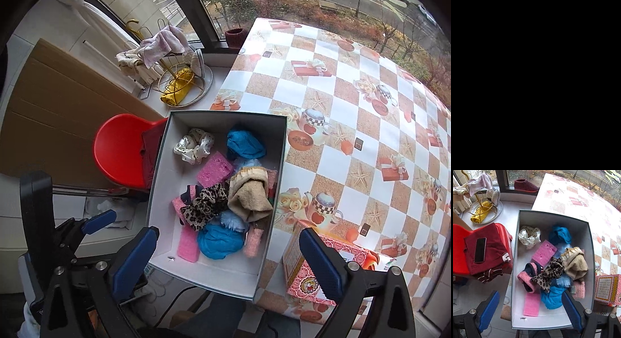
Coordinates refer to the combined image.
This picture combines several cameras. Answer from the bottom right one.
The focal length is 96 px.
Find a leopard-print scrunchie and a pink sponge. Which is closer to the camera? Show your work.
Leopard-print scrunchie: at (549, 272), depth ≈ 21.5 cm
Pink sponge: at (543, 252), depth ≈ 27.1 cm
Depths: 21.5 < 27.1
Closer: leopard-print scrunchie
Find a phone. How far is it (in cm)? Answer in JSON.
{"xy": [480, 249], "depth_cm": 52.7}
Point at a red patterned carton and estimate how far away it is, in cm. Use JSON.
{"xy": [609, 288], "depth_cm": 18.3}
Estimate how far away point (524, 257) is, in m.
0.293
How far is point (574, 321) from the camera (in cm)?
7.1
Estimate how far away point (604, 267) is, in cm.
31.3
